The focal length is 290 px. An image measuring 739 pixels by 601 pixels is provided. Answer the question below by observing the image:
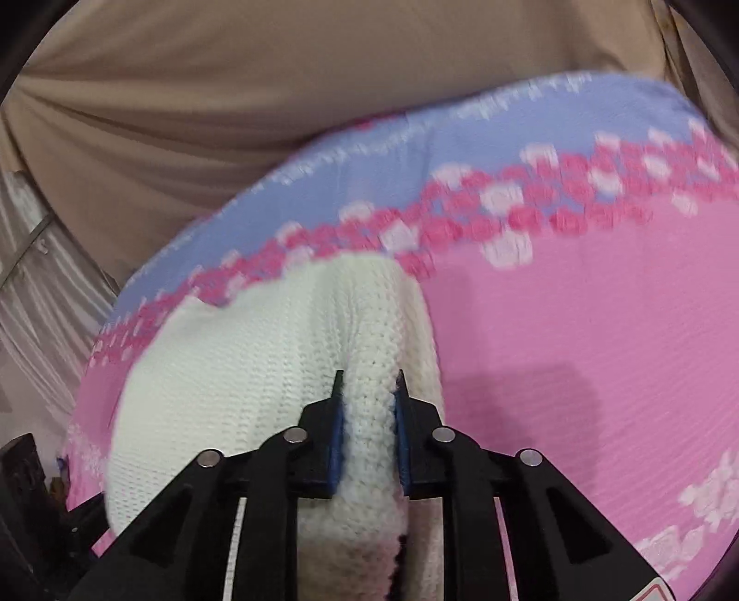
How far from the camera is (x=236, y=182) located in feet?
1.734

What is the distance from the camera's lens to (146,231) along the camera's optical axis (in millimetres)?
595

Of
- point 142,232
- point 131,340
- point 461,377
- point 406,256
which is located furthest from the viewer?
point 142,232

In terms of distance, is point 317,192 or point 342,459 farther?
point 317,192

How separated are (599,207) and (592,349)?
125 millimetres

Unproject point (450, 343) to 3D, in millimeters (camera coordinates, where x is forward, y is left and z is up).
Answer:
(160, -46, -19)

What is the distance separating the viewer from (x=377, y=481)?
8.2 centimetres

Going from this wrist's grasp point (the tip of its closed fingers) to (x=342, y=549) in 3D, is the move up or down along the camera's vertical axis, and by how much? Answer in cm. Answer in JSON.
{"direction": "down", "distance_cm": 4.1}

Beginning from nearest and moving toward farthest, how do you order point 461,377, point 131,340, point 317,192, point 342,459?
point 342,459 → point 461,377 → point 317,192 → point 131,340

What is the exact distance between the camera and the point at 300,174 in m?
0.383

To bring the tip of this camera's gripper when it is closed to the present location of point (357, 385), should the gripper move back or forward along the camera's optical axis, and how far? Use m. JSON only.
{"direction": "back", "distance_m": 0.025}

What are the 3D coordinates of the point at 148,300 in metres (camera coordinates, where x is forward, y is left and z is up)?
(0.451, 0.456, 0.021)

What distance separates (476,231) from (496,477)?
17.6 cm

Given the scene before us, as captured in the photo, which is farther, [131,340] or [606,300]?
[131,340]

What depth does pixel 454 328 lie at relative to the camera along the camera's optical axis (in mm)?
164

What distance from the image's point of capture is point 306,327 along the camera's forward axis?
0.143 meters

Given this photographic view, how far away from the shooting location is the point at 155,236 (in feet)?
2.041

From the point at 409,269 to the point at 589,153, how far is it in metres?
0.229

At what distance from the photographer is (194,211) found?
23.23 inches

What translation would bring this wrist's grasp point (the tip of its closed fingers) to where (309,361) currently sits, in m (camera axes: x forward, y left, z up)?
(0.000, 0.030, 0.013)

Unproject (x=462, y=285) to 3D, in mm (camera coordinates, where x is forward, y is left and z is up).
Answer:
(178, -59, 16)

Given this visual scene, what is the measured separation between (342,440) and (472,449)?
43 mm

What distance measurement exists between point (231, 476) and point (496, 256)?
190 millimetres

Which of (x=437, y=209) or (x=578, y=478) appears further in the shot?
(x=437, y=209)

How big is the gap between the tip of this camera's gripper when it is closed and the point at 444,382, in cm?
4.3

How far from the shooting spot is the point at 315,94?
1.110 ft

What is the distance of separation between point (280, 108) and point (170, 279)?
36.1 centimetres
